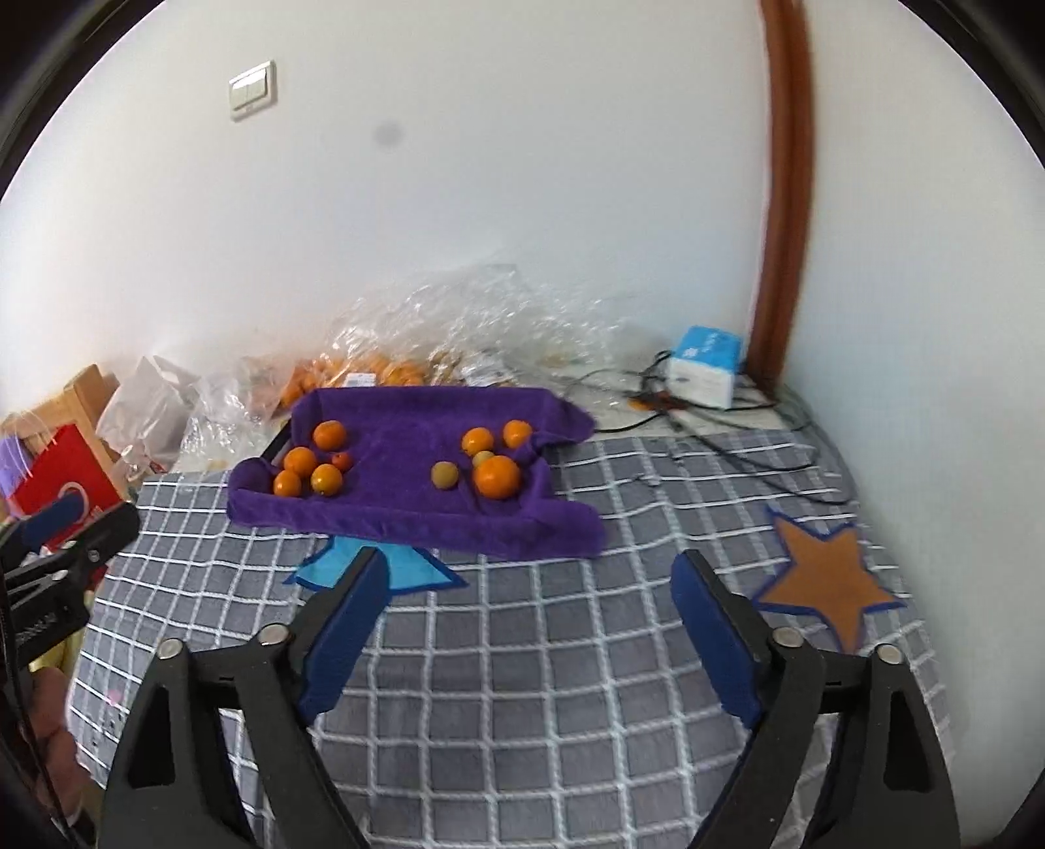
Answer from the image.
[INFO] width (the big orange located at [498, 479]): 44 mm
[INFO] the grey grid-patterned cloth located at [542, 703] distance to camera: 233 mm
